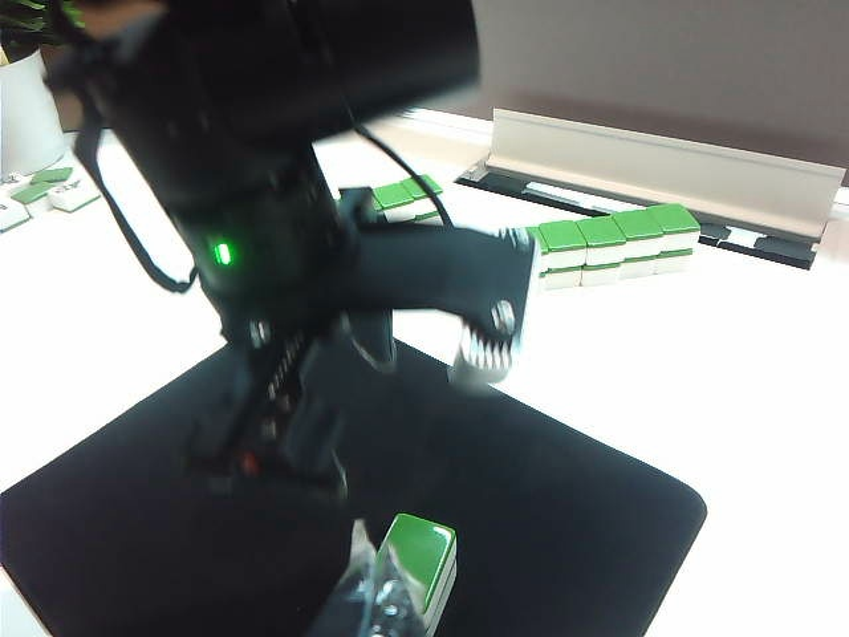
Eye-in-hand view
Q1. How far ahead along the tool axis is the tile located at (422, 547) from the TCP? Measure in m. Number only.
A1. 0.133

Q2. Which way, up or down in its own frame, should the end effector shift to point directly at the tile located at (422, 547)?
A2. down

